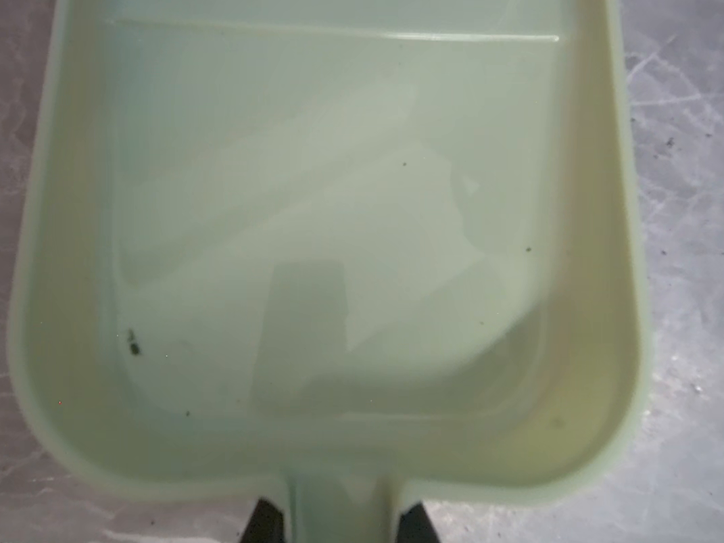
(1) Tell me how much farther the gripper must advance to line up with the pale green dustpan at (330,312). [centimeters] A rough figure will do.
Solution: 3 centimeters
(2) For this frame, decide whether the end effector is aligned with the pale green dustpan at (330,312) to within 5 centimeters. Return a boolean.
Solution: true
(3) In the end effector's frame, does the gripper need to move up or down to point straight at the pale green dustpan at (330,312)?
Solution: up
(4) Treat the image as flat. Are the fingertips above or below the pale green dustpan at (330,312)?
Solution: below
